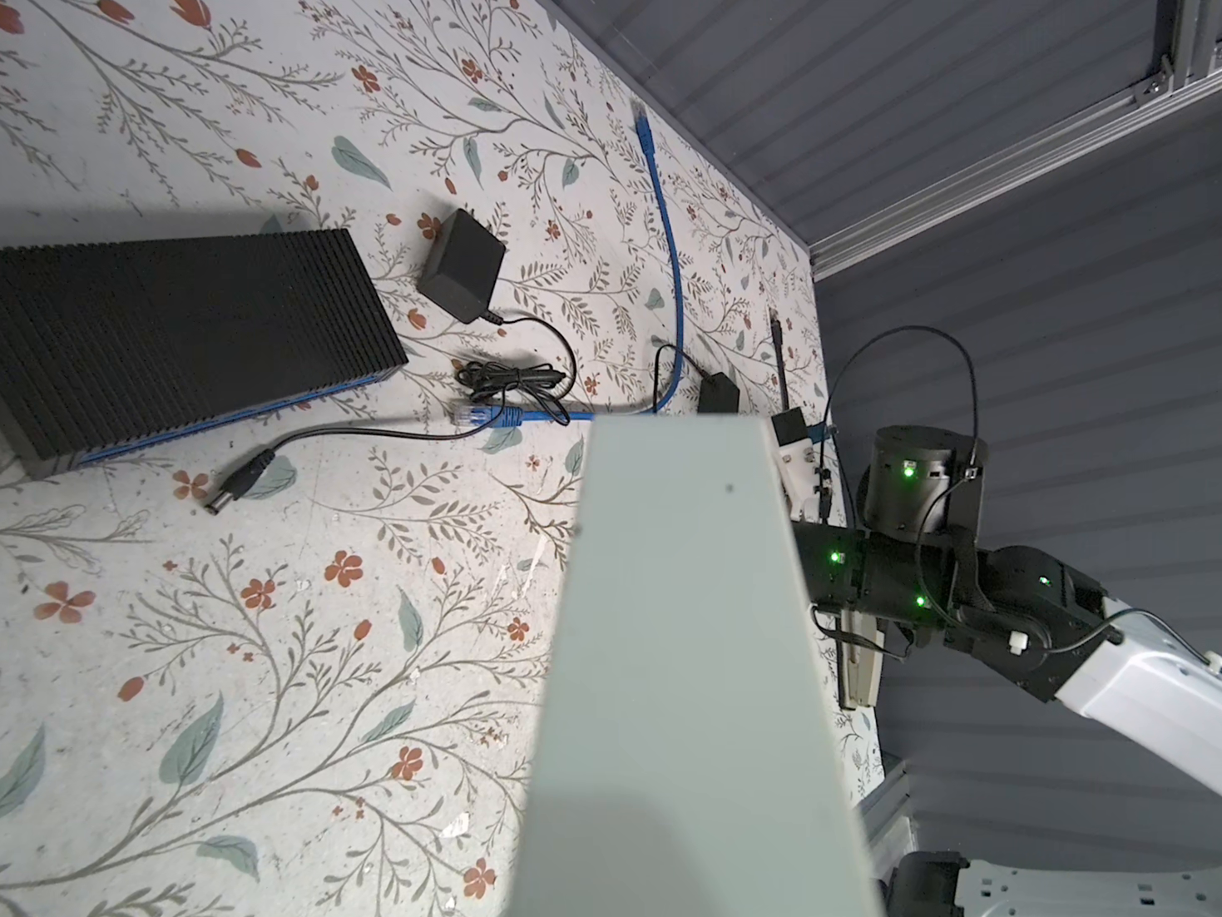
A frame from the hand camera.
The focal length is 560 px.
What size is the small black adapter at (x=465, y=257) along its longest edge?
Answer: 5.4 centimeters
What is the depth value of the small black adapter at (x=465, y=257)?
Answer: 33.0 centimeters
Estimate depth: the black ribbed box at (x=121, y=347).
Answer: 20.4 centimeters
